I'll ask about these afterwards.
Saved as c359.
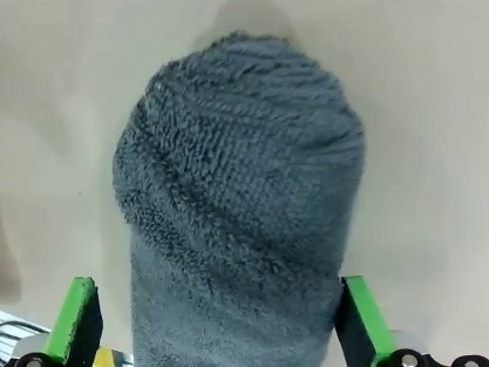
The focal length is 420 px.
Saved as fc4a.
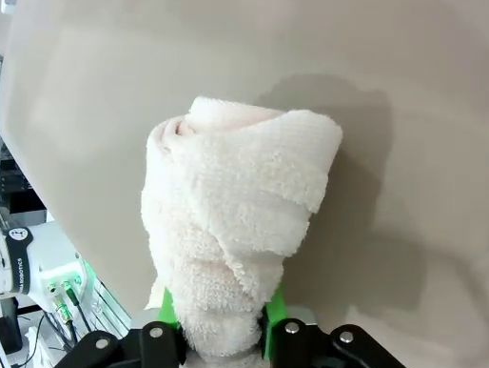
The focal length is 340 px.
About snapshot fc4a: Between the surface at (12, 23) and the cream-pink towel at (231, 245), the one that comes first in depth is the cream-pink towel at (231, 245).
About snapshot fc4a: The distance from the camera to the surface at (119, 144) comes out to 26.1 centimetres.
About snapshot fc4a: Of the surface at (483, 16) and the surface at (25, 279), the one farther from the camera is the surface at (25, 279).
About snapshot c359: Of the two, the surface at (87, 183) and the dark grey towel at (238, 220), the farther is the surface at (87, 183).
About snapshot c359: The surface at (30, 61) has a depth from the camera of 17.3 centimetres.
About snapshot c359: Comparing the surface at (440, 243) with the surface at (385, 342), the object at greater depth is the surface at (440, 243).
